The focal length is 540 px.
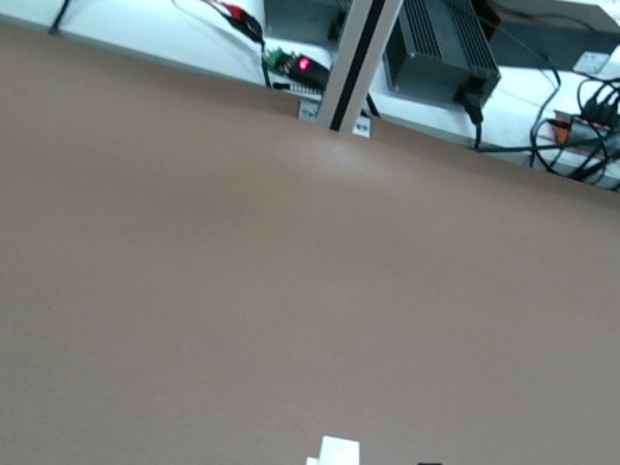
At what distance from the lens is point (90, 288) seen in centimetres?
38.2

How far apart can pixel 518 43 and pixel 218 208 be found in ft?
1.65

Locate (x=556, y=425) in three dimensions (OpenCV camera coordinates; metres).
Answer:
(0.187, 0.146, 0.405)

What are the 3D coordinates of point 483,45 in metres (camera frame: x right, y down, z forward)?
(0.206, -0.222, 0.666)

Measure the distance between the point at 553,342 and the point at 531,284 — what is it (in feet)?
0.20

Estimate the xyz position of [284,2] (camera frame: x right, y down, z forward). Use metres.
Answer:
(-0.030, -0.260, 0.632)

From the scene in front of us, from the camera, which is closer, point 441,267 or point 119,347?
point 119,347

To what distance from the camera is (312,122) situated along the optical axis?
0.57m

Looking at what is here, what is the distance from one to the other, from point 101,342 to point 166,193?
5.85 inches

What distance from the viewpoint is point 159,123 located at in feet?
1.69

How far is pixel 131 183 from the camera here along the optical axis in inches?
18.00

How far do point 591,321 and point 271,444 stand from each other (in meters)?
0.32

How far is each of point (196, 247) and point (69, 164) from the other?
5.31 inches

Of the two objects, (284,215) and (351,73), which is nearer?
(284,215)

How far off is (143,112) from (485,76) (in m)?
0.38

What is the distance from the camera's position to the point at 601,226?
22.73 inches

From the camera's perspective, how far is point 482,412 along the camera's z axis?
15.57 inches

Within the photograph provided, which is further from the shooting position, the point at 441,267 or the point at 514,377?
the point at 441,267

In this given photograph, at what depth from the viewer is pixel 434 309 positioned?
0.45 m

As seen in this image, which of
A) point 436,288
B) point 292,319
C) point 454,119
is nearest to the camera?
point 292,319

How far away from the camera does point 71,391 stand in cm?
33.1

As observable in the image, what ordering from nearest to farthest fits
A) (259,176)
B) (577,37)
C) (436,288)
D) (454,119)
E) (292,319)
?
(292,319) → (436,288) → (259,176) → (454,119) → (577,37)

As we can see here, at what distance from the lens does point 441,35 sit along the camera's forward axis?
0.65m
